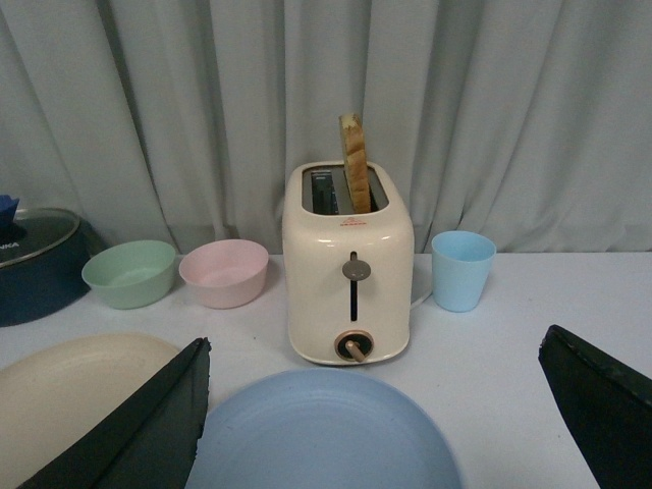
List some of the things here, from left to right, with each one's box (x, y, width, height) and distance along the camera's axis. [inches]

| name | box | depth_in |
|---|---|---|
| gray curtain | [0, 0, 652, 253] | 19.7 |
| beige plate | [0, 333, 179, 155] | 15.7 |
| dark blue pot | [0, 209, 90, 118] | 19.3 |
| glass pot lid | [0, 208, 80, 61] | 20.6 |
| green bowl | [82, 240, 94, 70] | 23.0 |
| pink bowl | [179, 239, 90, 70] | 23.0 |
| blue plate | [186, 368, 275, 121] | 14.3 |
| cream toaster | [282, 161, 132, 204] | 13.4 |
| bread slice | [339, 113, 32, 101] | 15.8 |
| light blue cup | [432, 230, 64, 82] | 20.5 |

